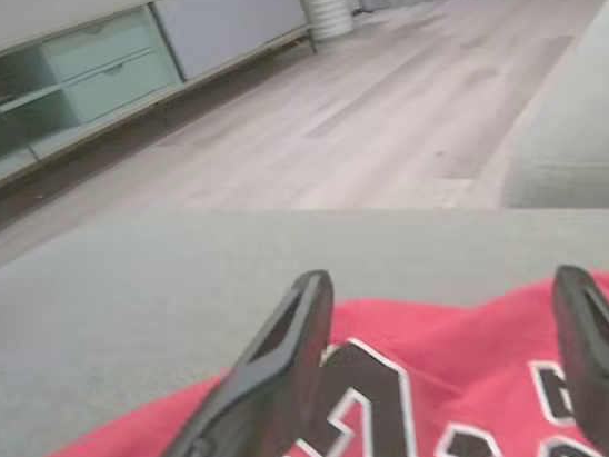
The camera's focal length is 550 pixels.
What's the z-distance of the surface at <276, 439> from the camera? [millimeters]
81mm or so.

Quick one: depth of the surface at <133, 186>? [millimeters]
About 1966mm.

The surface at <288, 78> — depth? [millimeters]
Estimated at 2754mm.

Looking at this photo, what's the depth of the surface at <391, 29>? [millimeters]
Around 3161mm.

